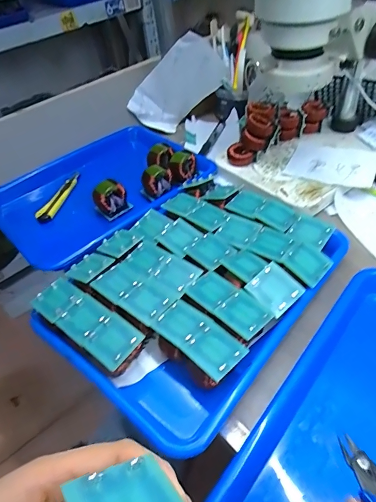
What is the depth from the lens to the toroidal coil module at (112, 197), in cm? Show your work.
Edges: (101, 181), (121, 215)
Actual span across the view ≈ 6.1 cm
Apparent span = √((121 − 101)² + (215 − 181)²) = 39 px
Focal length ≈ 360 px
Distance = focal length × actual span / apparent span = 360 × 6.1 / 39 = 56.3 cm
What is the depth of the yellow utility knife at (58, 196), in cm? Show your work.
Edges: (80, 175), (37, 220)
Actual span across the view ≈ 10.6 cm
Apparent span = √((80 − 37)² + (220 − 175)²) = 62 px
Distance = focal length × actual span / apparent span = 360 × 10.6 / 62 = 61.5 cm
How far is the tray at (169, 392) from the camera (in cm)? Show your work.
Edges: (33, 328), (349, 244)
Actual span across the view ≈ 38.8 cm
Apparent span = √((349 − 33)² + (328 − 244)²) = 327 px
Distance = focal length × actual span / apparent span = 360 × 38.8 / 327 = 42.7 cm
